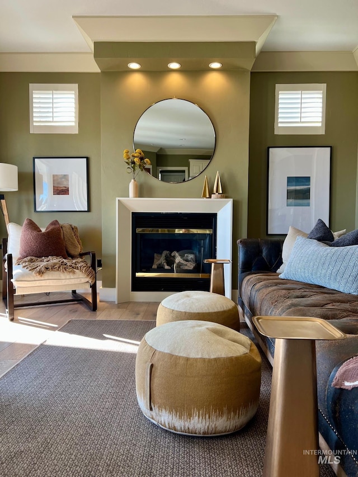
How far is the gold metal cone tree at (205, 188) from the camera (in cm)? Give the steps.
Endpoints: (206, 175), (206, 198)
Real size ≈ 26.2 cm
Size in pixels = 198 - 175 = 23 px
Focal length ≈ 320 px
Distance from the camera = focal length × real size / size in pixels = 320 × 26.2 / 23 = 364.5 cm
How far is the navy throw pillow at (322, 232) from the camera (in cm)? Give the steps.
Endpoints: (313, 227), (333, 240)
Real size ≈ 18.9 cm
Size in pixels = √((333 - 313)² + (240 - 227)²) = 24 px
Distance from the camera = focal length × real size / size in pixels = 320 × 18.9 / 24 = 252.0 cm
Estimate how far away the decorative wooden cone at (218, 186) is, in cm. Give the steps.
Endpoints: (218, 171), (218, 198)
Real size ≈ 30.5 cm
Size in pixels = 198 - 171 = 27 px
Distance from the camera = focal length × real size / size in pixels = 320 × 30.5 / 27 = 361.5 cm
